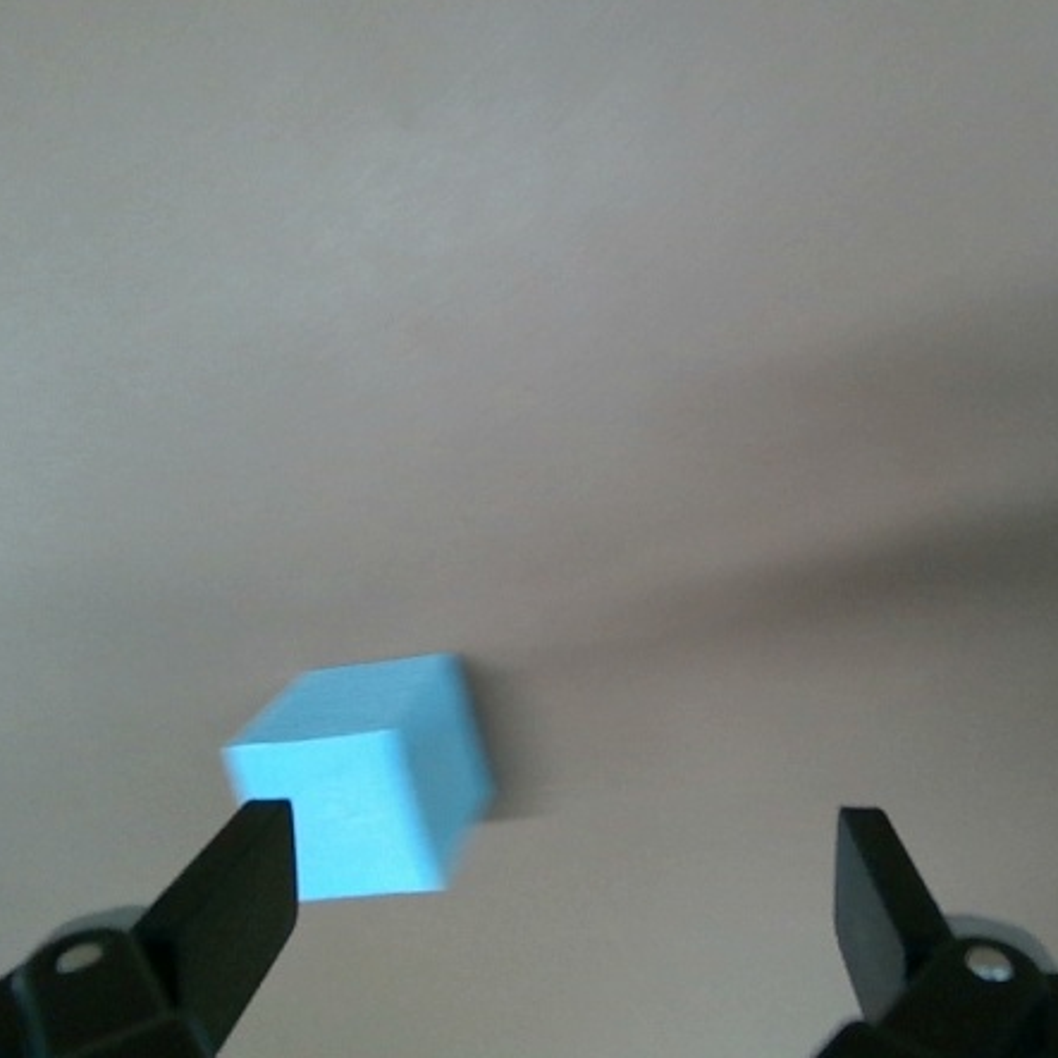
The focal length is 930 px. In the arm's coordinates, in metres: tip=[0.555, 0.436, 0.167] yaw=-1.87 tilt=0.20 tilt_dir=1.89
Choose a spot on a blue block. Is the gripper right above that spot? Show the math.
Blue block: pixel (366, 746)
Spot straight below the gripper: (674, 555)
Error right in the image ≈ -0.085 m
Error up in the image ≈ -0.043 m
Image right, in the arm's axes = (cos(yaw), sin(yaw)) = (cos(-1.87), sin(-1.87)) = (-0.295, -0.956)
Image up, in the arm's axes = (-sin(yaw), cos(yaw)) = (0.956, -0.295)
Move = error right * image right + error up * image up = -0.085 * (-0.295, -0.956) + (-0.043) * (0.956, -0.295) = (-0.016, 0.094) m
New position = tip + move = (0.555, 0.436) + (-0.016, 0.094) = (0.539, 0.530) m
Length of the move = sqrt((-0.016)^2 + 0.094^2) = 0.095 m
Lined up (within 0.02 m)? 0.095 >= 0.02, so no
